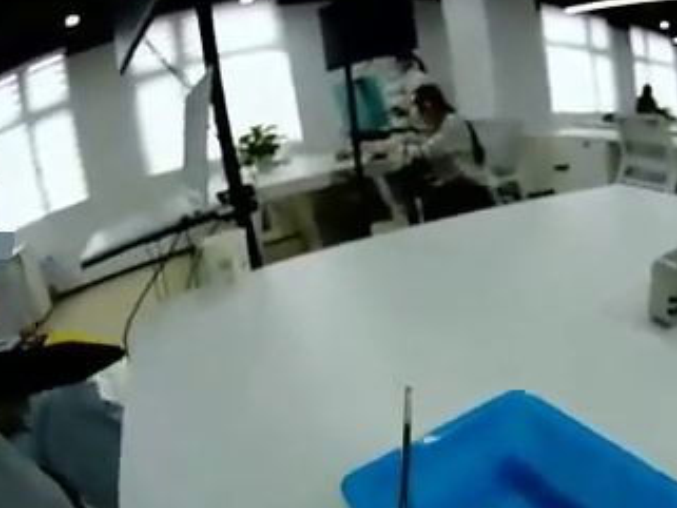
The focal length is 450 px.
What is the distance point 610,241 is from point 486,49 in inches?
146.48

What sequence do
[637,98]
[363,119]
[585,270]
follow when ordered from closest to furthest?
[585,270] < [363,119] < [637,98]

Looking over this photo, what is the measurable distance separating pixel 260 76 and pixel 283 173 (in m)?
2.147

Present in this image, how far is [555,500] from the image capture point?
0.196 meters

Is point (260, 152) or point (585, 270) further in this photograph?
point (260, 152)

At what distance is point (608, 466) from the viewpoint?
0.552ft

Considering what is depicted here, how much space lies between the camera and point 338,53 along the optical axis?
1.828m

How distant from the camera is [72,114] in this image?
3667 millimetres

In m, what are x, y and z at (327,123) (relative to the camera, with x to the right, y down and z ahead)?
(-0.133, -1.366, 4.510)

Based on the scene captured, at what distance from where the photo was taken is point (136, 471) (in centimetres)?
29.6

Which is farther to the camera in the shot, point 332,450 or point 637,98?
point 637,98

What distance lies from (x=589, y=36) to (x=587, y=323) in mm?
6217

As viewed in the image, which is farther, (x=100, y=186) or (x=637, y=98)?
(x=637, y=98)

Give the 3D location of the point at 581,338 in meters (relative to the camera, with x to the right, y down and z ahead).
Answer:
(0.222, 0.073, 0.360)

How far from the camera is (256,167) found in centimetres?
316.0

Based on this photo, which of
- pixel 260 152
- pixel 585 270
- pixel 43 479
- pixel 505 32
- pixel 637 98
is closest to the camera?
pixel 43 479

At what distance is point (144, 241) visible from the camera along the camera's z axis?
0.702 metres

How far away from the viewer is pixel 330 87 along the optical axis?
4.439 metres

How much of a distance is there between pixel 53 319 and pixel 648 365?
423.3 centimetres

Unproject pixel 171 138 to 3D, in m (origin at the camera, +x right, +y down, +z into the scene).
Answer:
(-1.628, -1.161, 4.040)

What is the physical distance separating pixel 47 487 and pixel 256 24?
462.4 centimetres

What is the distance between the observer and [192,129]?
87.7 cm

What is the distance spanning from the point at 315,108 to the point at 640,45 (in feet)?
16.050
